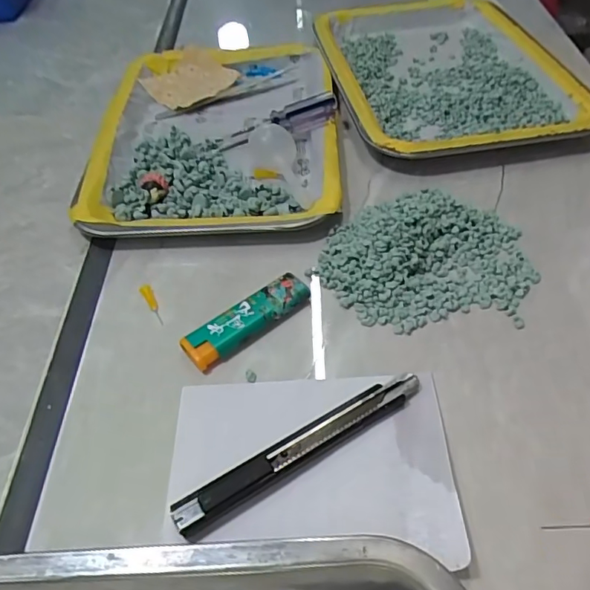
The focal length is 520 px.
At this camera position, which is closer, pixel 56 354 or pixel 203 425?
pixel 203 425

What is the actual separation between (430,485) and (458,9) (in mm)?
563

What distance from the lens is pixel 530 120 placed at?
43.2 cm

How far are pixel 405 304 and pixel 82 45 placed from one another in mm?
524

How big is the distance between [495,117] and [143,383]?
1.166 ft

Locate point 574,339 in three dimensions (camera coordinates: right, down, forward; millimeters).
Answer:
(157, 25, 293)

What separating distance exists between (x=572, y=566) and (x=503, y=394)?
0.082 metres

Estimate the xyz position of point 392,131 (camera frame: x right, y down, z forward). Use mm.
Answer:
(81, -136, 434)

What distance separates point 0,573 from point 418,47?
56.2cm

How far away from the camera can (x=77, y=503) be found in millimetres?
245

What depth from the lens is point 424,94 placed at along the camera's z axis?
1.539 ft

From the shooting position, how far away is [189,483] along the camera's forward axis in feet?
0.799

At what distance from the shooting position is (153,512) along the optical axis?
23.7cm

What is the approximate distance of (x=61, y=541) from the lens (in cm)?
23.3

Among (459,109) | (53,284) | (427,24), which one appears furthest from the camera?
(427,24)

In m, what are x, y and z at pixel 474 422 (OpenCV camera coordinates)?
(0.090, 0.064, 0.263)

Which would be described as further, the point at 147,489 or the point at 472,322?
the point at 472,322

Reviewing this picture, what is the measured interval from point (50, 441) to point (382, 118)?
0.348 m

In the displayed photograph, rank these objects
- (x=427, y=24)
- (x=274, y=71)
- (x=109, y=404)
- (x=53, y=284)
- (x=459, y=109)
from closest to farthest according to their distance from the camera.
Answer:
(x=109, y=404) < (x=53, y=284) < (x=459, y=109) < (x=274, y=71) < (x=427, y=24)

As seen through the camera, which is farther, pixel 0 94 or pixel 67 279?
pixel 0 94

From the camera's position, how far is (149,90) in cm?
50.3

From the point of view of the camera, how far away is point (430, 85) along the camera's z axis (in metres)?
0.487

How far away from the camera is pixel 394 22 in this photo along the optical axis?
0.586 metres
